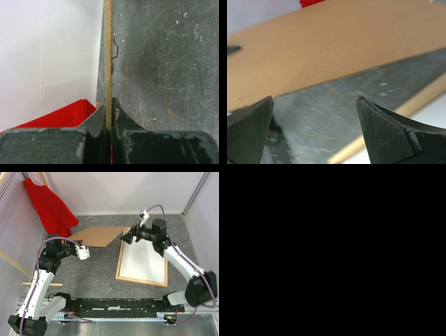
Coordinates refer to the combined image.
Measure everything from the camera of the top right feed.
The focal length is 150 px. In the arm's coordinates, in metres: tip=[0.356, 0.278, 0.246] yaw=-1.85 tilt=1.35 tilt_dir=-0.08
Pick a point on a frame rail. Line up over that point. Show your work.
Frame rail: at (418, 99)
Where the gripper would land: (388, 121)
Gap right in the image ~ 0.065 m
Gap up in the image ~ 0.036 m
Image right, in the arm's axes = (cos(yaw), sin(yaw)) = (cos(-1.85), sin(-1.85)) = (-0.276, -0.961)
Image up, in the arm's axes = (-sin(yaw), cos(yaw)) = (0.961, -0.276)
Move = gap right * image right + gap up * image up = 0.065 * (-0.276, -0.961) + 0.036 * (0.961, -0.276) = (0.017, -0.072) m
Goal = tip + move = (0.356, 0.278) + (0.017, -0.072) = (0.373, 0.206) m
Length of the move = sqrt(0.017**2 + (-0.072)**2) = 0.074 m
Lined up to begin with (within 0.02 m)? 0.074 >= 0.02, so no
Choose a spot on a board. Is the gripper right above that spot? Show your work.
Board: at (325, 48)
Where the gripper would land: (388, 121)
Gap right in the image ~ -0.010 m
Gap up in the image ~ 0.086 m
Image right, in the arm's axes = (cos(yaw), sin(yaw)) = (cos(-1.85), sin(-1.85)) = (-0.276, -0.961)
Image up, in the arm's axes = (-sin(yaw), cos(yaw)) = (0.961, -0.276)
Move = gap right * image right + gap up * image up = -0.010 * (-0.276, -0.961) + 0.086 * (0.961, -0.276) = (0.085, -0.014) m
Goal = tip + move = (0.356, 0.278) + (0.085, -0.014) = (0.441, 0.264) m
Length of the move = sqrt(0.085**2 + (-0.014)**2) = 0.086 m
Lined up (within 0.02 m)? 0.086 >= 0.02, so no
